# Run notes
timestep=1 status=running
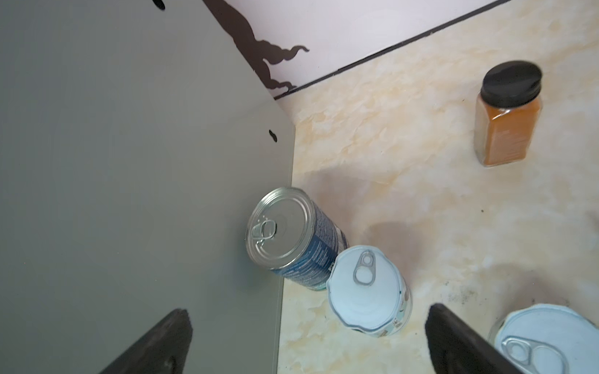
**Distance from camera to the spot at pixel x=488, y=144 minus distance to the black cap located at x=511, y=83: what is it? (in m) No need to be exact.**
0.05 meters

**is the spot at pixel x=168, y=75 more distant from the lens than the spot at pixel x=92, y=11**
Yes

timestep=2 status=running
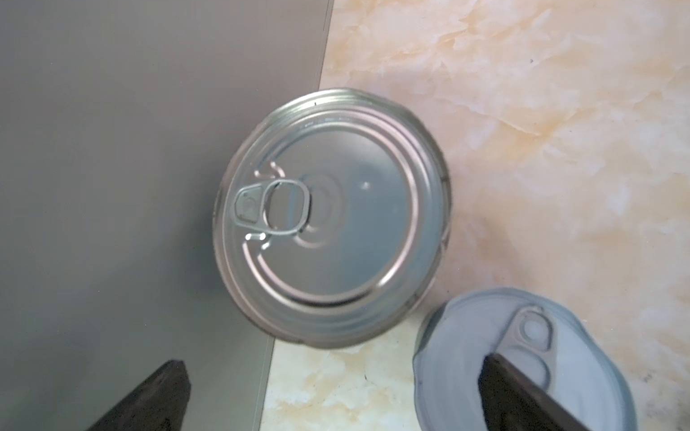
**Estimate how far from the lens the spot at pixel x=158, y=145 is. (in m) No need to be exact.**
0.11 meters

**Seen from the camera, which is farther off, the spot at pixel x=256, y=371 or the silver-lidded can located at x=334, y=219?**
The spot at pixel x=256, y=371

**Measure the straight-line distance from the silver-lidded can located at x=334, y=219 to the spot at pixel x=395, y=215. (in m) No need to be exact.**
0.02 meters

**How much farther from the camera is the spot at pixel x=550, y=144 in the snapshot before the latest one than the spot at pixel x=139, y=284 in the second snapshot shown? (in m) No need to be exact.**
0.16 meters

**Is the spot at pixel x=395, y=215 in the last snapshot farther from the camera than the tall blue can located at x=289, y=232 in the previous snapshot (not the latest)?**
No

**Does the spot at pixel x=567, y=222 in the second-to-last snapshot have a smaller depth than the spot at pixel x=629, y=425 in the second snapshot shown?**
No

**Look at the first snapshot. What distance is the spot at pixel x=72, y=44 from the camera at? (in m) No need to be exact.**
0.18 meters

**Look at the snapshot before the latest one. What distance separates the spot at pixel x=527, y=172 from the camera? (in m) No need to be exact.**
0.26 meters

